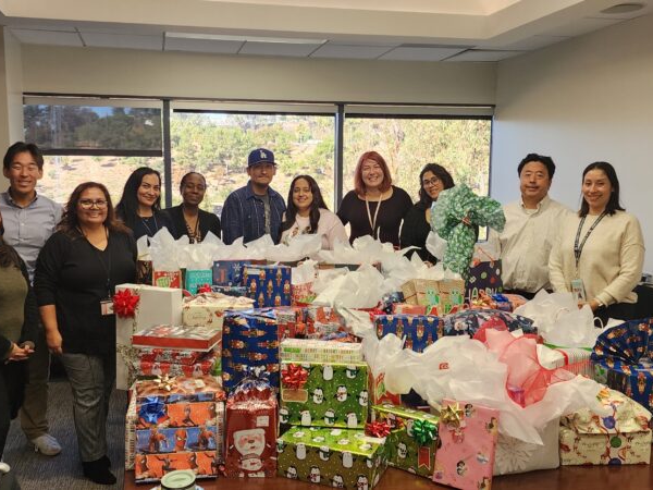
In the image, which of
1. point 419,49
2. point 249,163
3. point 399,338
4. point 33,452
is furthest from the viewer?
point 419,49

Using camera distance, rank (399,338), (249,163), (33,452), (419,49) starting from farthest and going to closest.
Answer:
(419,49), (249,163), (33,452), (399,338)

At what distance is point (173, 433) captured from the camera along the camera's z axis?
1579 mm

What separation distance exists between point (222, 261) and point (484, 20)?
10.8 ft

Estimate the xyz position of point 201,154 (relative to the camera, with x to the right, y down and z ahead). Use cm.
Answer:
(-119, -87, 603)

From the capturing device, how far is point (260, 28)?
4.54 metres

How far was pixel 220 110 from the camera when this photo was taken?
595cm

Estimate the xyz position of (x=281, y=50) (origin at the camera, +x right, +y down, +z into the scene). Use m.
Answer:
(-0.40, -1.71, 5.55)

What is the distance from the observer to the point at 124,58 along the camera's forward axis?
18.4ft

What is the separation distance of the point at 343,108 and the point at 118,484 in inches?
165

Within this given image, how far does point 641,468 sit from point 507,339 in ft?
1.55

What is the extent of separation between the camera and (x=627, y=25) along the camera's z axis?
179 inches

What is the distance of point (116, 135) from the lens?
571cm

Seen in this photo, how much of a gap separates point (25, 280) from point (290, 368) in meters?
1.61

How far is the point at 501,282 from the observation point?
2703 mm

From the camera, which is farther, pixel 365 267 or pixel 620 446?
pixel 365 267

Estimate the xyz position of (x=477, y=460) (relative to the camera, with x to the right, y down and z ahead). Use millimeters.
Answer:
(360, 513, 1518)

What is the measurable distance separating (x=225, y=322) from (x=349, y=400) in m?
0.44

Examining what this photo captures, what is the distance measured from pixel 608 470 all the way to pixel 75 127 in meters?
5.23

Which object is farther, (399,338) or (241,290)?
(241,290)

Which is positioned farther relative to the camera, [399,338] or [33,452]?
[33,452]

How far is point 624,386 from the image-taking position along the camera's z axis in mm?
1853

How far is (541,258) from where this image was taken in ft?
11.3
